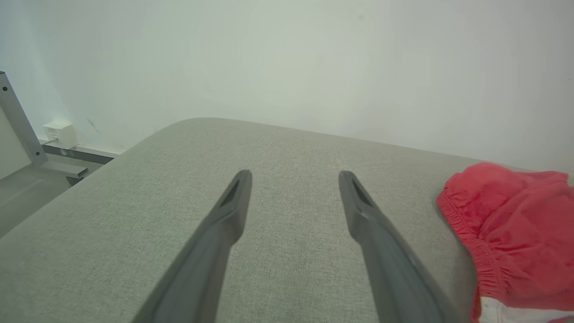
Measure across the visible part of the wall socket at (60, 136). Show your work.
Real size ≈ 11.2 cm
Opposite edges: (56, 121), (65, 149)
Size in pixels = √((65 - 56)² + (149 - 121)²) = 29 px
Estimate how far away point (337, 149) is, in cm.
40.7
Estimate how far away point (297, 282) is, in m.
0.198
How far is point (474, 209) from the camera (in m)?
0.257
